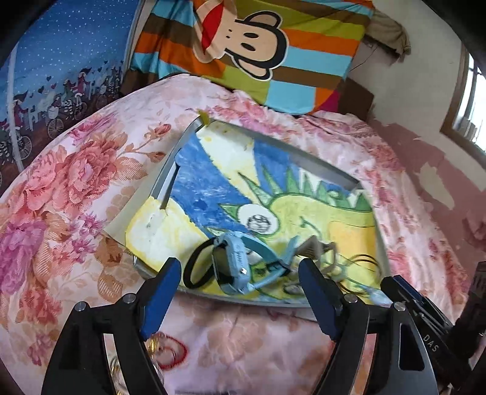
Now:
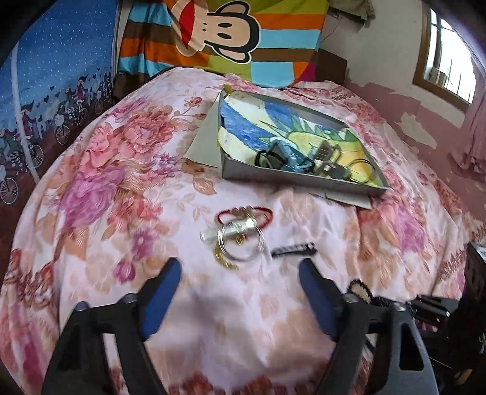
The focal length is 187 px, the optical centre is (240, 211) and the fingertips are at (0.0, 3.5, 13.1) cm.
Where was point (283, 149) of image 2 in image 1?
[232, 259]
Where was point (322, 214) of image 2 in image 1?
[272, 348]
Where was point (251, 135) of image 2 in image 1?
[212, 199]
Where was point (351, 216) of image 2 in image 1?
[323, 342]
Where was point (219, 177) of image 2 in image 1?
[135, 277]
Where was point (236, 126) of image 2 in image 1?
[192, 183]
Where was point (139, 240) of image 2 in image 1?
[38, 341]
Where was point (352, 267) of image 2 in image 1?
out of view
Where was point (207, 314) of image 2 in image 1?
out of view
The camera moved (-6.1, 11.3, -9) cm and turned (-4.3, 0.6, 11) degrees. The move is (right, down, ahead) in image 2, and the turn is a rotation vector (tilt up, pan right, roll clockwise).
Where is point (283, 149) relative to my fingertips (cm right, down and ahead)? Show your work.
In image 1: (232, 259)
Lens distortion: small
With the camera's turn undone = (232, 259) rotated by (4.3, -0.6, -11) degrees = (238, 245)
Disparity in y = 245 - 149 = 96 px
Pixels from centre = 245 - 211 = 34 px
Depth = (focal length * move down - pixels from centre * move ahead) / disparity = (187 * 11.3 - 34 * (-9)) / 96 = (2113.1 - (-306)) / 96 = 2419.1 / 96 = 25.2 cm
Right of the camera: about 6.3 cm
Down from the camera: about -9.0 cm
From the fingertips = (right, down, depth) - fingertips = (6.3, -9.0, 25.2) - (0.0, 3.5, 13.1) = (6.3, -12.5, 12.1) cm
Would the fingertips close on that exact spot? no
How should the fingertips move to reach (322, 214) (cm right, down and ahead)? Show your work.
In image 1: (272, 348)
Lens distortion: too large to triangulate
Estimated depth: about 24.8 cm
Right of the camera: about 11.7 cm
Down from the camera: about 0.4 cm
From the fingertips = (right, down, depth) - fingertips = (11.7, 0.4, 24.8) - (0.0, 3.5, 13.1) = (11.7, -3.1, 11.7) cm
Would the fingertips close on that exact spot? no
